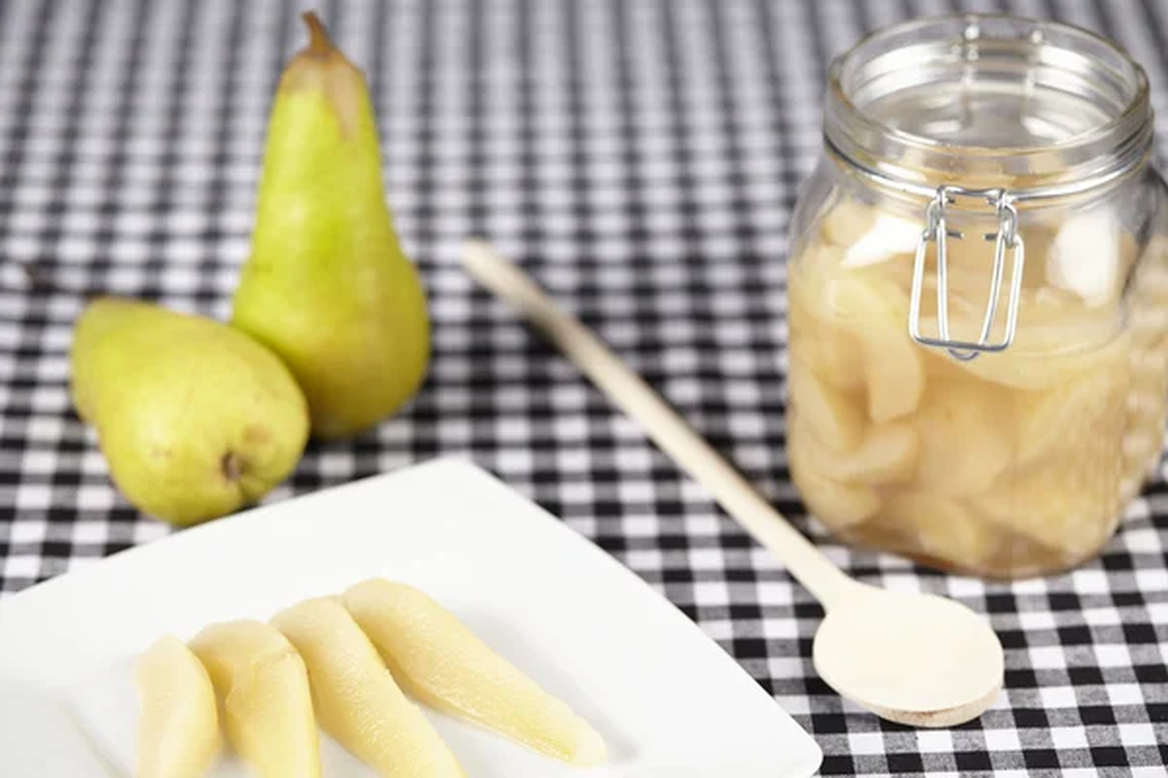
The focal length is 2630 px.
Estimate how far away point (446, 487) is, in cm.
80.3
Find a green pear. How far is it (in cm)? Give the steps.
Location: (333, 251)
Edges: (306, 14), (353, 430)
Size in the image = √((353 − 306)² + (430 − 14)²) = 419 px
Physical size ≈ 13.0 cm
Depth = focal length × physical size ÷ size in the image = 2630 × 13.0 ÷ 419 = 81.6 cm
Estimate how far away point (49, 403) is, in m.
0.880
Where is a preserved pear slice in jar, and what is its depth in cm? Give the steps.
Location: (880, 343)
Edges: (857, 273), (904, 415)
Size in the image = √((904 − 857)² + (415 − 273)²) = 150 px
Physical size ≈ 4.3 cm
Depth = focal length × physical size ÷ size in the image = 2630 × 4.3 ÷ 150 = 75.4 cm
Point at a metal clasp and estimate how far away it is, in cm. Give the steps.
Location: (995, 284)
Edges: (960, 358), (978, 189)
Size in the image = √((978 − 960)² + (358 − 189)²) = 170 px
Physical size ≈ 4.6 cm
Depth = focal length × physical size ÷ size in the image = 2630 × 4.6 ÷ 170 = 71.2 cm
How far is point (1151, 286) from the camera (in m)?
0.756
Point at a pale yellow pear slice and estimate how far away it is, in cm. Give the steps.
Location: (466, 673)
Edges: (347, 592), (598, 763)
Size in the image = √((598 − 347)² + (763 − 592)²) = 304 px
Physical size ≈ 8.4 cm
Depth = focal length × physical size ÷ size in the image = 2630 × 8.4 ÷ 304 = 72.7 cm
